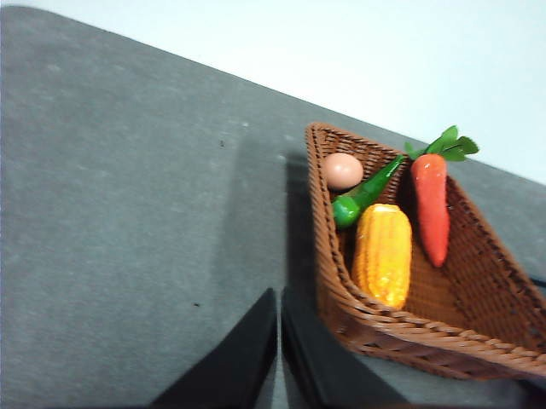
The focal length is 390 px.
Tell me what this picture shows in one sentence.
A brown wicker basket sits on a dark grey surface, holding a yellow corn cob, a green pepper, an orange-red carrot and a round pinkish item.

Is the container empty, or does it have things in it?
It has several things in it.

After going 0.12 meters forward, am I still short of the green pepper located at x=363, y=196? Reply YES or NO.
YES

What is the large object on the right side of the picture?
a brown wicker basket

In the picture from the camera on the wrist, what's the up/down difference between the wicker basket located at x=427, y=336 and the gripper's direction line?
0.081 meters down

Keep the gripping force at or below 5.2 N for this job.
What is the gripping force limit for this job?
5.2 N

